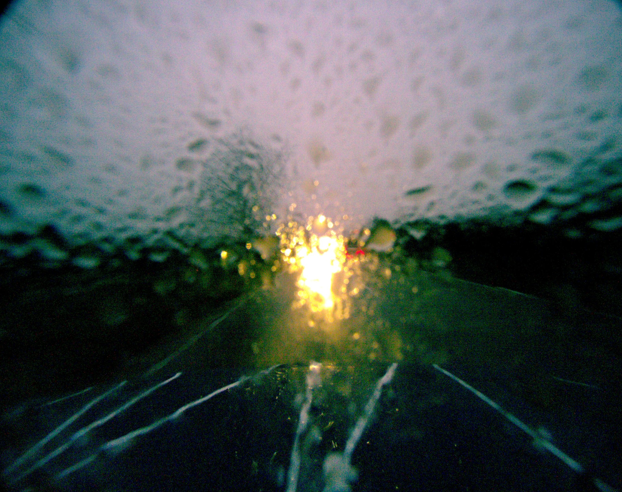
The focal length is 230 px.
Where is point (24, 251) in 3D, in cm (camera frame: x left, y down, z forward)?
(1870, 36, 1568)

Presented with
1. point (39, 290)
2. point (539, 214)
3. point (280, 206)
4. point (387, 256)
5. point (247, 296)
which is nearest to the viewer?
point (247, 296)

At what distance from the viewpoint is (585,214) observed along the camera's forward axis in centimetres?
840

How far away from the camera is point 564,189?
10.1m

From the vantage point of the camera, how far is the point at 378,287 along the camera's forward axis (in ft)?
29.5

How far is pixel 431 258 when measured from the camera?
18.7m

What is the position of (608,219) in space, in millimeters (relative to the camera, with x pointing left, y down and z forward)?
(-10320, -912, 7690)

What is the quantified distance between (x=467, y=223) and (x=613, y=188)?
877cm

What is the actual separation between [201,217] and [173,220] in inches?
112

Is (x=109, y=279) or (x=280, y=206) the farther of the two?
(x=280, y=206)

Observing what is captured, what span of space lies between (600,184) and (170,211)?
18.8 meters

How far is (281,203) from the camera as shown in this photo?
30967 millimetres

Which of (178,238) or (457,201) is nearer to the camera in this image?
(457,201)

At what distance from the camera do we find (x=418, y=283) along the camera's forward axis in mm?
9384

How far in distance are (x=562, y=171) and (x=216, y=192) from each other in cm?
1860

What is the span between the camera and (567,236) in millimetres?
9086

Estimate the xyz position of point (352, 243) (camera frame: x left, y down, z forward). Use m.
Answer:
(-12.85, -0.82, 70.46)

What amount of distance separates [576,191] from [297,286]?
12399 millimetres

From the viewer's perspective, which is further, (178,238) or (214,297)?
(178,238)

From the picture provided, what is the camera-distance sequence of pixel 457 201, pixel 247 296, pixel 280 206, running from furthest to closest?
pixel 280 206 → pixel 247 296 → pixel 457 201

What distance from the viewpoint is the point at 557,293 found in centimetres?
761

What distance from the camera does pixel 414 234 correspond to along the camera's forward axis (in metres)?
25.0

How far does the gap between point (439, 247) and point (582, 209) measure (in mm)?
10457
